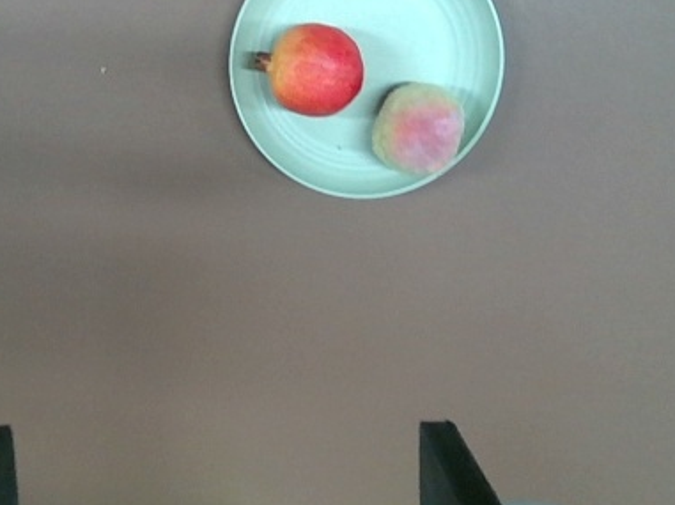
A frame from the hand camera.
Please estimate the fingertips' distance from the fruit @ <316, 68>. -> 39.2 cm.
